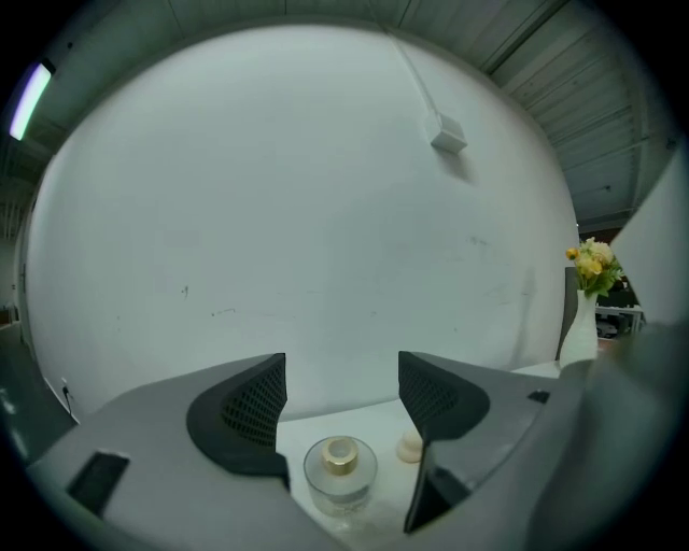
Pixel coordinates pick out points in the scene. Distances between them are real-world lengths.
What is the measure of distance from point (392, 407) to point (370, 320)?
0.183 metres

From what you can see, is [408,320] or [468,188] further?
[468,188]

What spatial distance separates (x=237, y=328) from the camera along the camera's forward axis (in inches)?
8.48

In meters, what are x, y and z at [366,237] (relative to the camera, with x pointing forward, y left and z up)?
(0.253, -0.036, 0.061)

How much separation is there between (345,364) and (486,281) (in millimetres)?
356

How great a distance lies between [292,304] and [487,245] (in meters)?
0.436

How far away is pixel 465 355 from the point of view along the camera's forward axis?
0.293 metres

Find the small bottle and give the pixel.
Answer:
(338,470)

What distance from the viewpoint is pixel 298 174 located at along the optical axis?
234mm

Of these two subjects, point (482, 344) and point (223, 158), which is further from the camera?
point (482, 344)

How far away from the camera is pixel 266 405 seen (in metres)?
0.064

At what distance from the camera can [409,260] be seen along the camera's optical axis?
26.7 cm

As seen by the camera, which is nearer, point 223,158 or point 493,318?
point 223,158

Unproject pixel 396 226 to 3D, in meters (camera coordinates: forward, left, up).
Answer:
(0.263, -0.089, 0.084)

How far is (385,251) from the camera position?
0.259m

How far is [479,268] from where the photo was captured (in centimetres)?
30.1

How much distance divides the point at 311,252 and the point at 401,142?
29.3cm

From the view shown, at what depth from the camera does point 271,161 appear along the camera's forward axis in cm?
22.5
